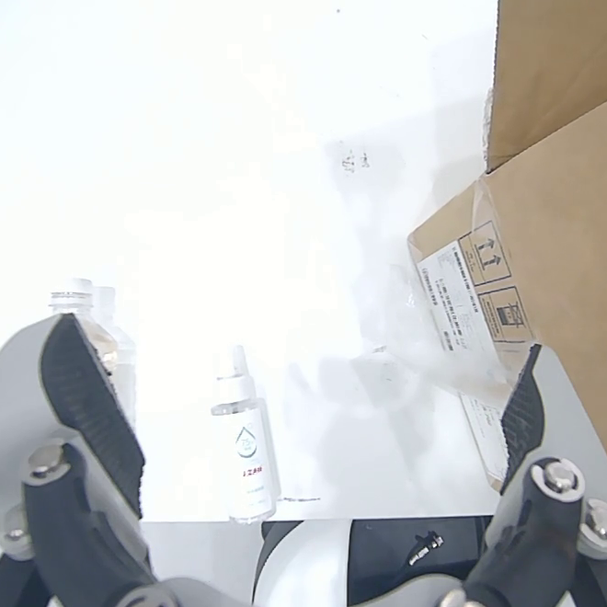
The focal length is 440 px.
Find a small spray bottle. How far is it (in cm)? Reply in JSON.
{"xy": [246, 476], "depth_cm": 33.6}
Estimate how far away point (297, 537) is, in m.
0.766
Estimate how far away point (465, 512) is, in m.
0.394
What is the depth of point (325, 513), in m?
0.384
